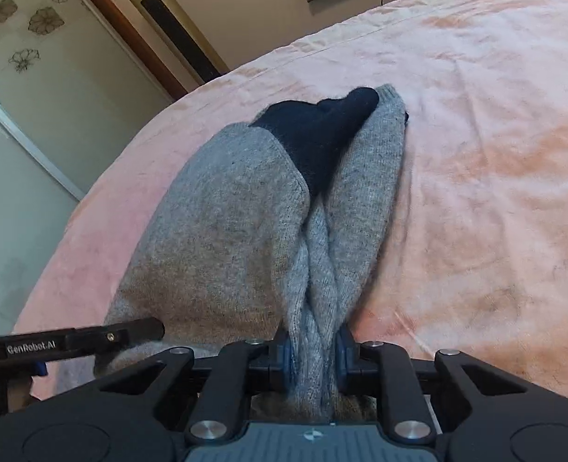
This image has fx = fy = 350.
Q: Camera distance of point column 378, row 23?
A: 0.440 m
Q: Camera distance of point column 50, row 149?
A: 0.904 m
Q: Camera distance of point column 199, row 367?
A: 0.087 m
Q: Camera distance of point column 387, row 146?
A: 0.185 m
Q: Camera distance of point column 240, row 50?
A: 1.281 m
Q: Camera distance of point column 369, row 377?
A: 0.087 m
